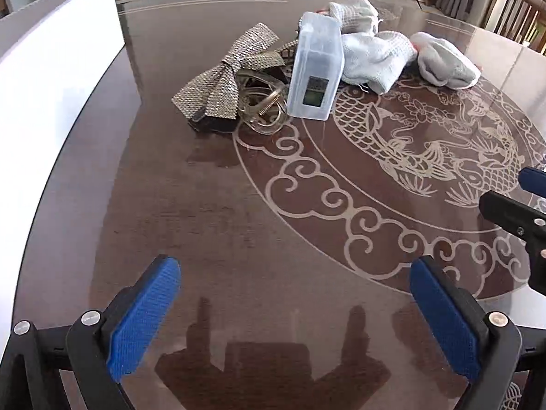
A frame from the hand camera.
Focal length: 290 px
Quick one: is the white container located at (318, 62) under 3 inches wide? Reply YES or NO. YES
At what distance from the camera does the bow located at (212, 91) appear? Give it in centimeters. Roughly 17.7 centimeters from the viewpoint.
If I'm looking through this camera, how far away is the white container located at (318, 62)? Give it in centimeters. 17.7 centimeters.
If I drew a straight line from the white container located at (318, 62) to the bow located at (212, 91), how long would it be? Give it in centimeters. About 7.2 centimeters.
